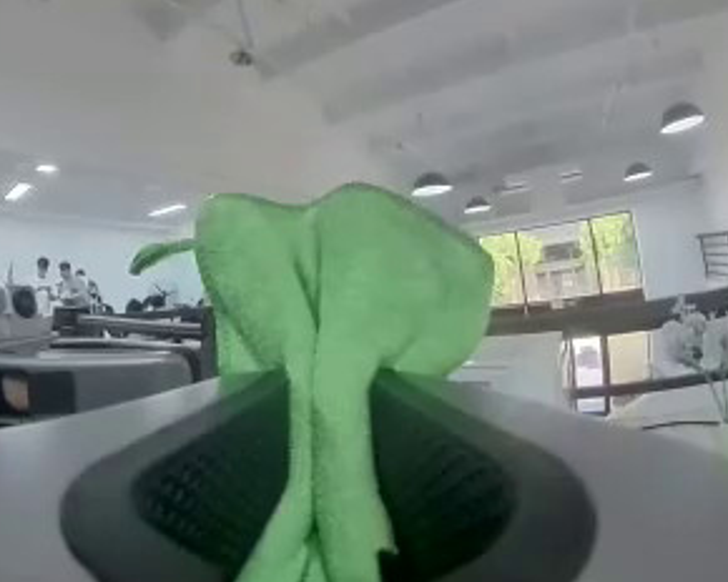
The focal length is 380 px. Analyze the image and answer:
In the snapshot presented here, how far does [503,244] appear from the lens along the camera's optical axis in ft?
22.34

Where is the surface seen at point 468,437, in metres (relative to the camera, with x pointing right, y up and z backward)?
(0.021, -0.031, -0.080)

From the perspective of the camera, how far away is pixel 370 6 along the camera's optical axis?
9.300ft

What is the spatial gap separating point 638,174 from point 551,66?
8.327 feet

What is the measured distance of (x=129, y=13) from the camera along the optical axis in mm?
2247

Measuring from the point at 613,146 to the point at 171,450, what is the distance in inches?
283.13

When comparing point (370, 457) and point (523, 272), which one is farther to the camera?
point (523, 272)

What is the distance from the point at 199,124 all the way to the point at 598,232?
6.34 meters

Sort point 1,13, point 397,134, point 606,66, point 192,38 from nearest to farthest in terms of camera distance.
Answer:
point 1,13 < point 192,38 < point 606,66 < point 397,134

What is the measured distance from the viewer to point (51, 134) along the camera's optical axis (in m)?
2.11

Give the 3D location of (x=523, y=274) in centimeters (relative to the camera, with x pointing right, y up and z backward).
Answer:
(290.7, 21.6, -681.1)

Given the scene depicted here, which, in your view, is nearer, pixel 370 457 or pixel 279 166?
pixel 370 457

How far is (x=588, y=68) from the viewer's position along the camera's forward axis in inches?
150.27

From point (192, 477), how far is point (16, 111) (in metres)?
3.26

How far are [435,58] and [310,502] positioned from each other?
14.758ft

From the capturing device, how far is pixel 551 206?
6167mm

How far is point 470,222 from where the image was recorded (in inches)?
273.00

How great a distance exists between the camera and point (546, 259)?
6.55 metres

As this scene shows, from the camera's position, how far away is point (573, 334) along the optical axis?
1.01 meters

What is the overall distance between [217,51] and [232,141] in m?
0.94

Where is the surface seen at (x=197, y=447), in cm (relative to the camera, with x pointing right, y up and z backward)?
(-3.3, -3.4, -7.5)

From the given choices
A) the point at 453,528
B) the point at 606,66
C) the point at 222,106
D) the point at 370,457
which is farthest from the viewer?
the point at 606,66
